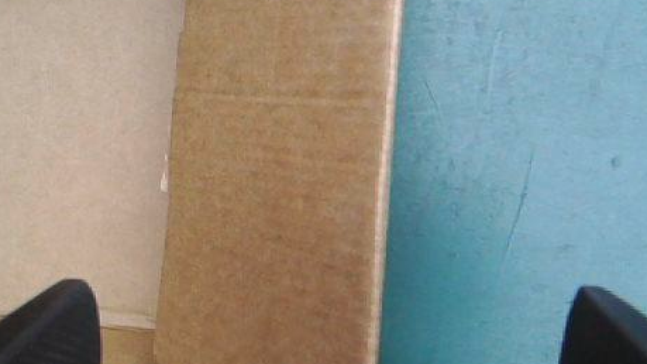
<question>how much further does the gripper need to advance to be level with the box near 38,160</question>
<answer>17.3 centimetres</answer>
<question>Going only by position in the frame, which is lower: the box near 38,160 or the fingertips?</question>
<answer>the fingertips</answer>
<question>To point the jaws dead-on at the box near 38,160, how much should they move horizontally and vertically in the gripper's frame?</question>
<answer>left: 12.3 centimetres, down: 3.5 centimetres</answer>
